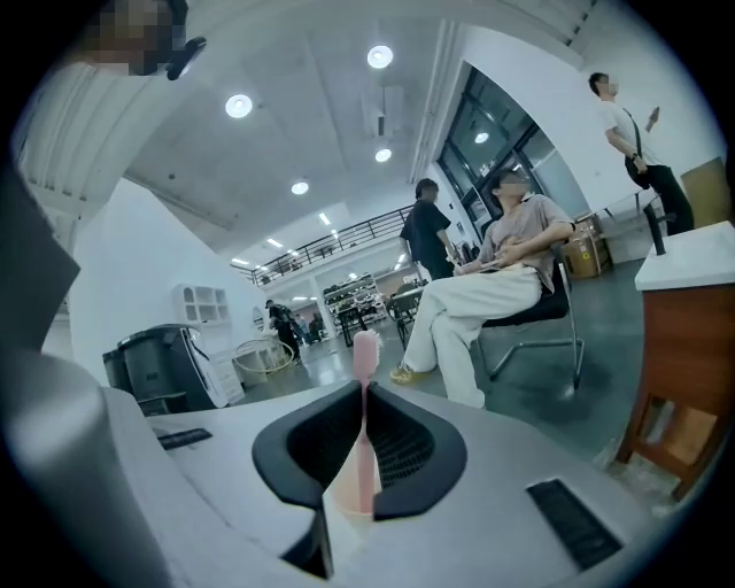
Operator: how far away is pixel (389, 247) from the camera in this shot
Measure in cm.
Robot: 579.2 cm
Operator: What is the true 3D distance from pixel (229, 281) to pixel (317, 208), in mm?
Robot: 4334 mm
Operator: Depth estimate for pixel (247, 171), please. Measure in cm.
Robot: 399.8 cm
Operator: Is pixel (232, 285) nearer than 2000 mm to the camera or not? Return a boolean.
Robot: false
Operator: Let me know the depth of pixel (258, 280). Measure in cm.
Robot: 642.3 cm
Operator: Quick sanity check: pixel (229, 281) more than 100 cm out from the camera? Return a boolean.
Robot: true
